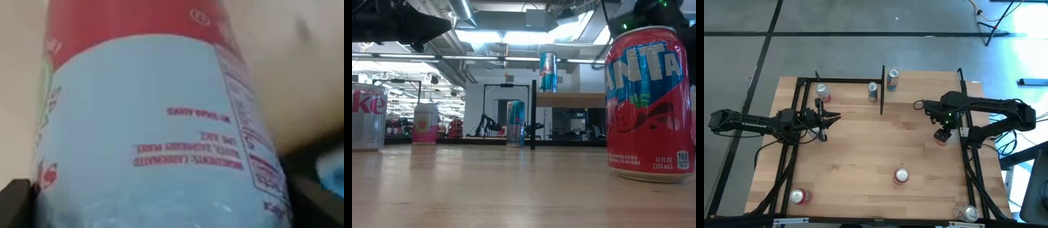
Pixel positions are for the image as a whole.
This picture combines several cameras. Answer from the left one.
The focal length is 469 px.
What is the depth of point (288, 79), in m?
0.213
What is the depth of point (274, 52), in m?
0.206
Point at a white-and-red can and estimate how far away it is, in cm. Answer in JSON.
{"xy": [144, 156], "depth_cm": 8.4}
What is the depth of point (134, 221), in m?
0.078
